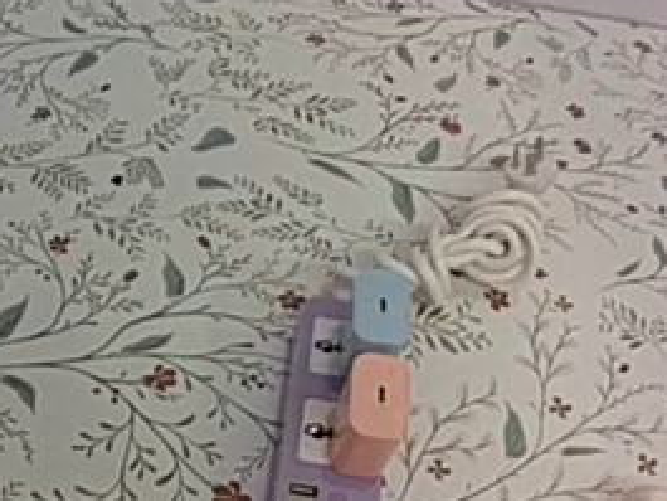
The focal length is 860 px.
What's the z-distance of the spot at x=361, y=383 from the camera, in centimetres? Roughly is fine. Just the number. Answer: 38
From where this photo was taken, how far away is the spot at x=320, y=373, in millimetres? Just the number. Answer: 427
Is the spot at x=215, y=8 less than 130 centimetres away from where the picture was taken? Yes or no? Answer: Yes
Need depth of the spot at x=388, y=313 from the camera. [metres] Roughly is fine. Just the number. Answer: 0.41
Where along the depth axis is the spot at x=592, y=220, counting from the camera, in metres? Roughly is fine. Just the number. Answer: 0.58
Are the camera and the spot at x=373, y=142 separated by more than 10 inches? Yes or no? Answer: Yes
